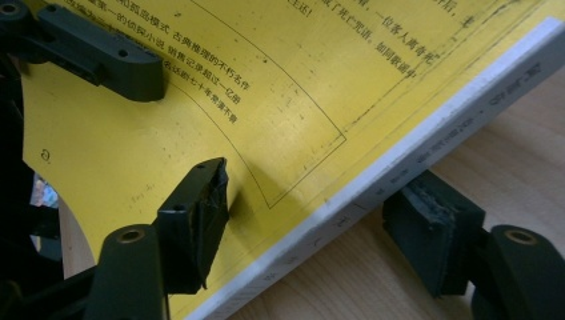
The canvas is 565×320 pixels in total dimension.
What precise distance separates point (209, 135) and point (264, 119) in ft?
0.08

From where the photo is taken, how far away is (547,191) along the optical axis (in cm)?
10.6

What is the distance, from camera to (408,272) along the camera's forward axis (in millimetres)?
115

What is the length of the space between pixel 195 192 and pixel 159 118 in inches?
2.73

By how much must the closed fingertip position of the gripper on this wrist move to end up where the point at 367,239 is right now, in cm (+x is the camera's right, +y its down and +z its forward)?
(2.9, 2.9, 1.5)

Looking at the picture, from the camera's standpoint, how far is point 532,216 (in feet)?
0.34

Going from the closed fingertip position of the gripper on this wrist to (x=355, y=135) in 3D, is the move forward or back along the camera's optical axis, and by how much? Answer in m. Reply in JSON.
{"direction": "back", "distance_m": 0.024}

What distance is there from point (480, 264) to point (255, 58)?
0.09m

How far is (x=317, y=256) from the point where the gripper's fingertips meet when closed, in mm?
45

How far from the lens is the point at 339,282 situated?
4.92 inches

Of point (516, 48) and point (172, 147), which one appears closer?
point (516, 48)

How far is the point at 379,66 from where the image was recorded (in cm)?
8.8

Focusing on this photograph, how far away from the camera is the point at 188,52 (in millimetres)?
108

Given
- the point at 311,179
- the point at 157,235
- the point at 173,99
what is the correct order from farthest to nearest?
the point at 173,99, the point at 311,179, the point at 157,235

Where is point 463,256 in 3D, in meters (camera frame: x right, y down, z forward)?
(0.043, 0.023, 0.069)

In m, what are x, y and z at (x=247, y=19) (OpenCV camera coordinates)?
(-0.012, -0.051, 0.104)

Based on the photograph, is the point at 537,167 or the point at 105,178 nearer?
the point at 537,167

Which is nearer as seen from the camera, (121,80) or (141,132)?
(121,80)

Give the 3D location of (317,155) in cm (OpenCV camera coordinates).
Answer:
(1.2, -0.1, 9.5)

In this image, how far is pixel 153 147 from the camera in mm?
131

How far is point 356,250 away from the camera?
0.13 meters

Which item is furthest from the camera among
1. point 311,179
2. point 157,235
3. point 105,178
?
point 105,178

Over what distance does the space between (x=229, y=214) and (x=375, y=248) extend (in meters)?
0.06

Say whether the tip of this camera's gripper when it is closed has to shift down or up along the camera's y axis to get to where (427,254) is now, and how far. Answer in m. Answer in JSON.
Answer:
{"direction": "down", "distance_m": 0.018}

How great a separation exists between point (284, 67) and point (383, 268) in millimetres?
90

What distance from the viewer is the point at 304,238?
3.54 inches

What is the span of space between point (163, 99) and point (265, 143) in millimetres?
50
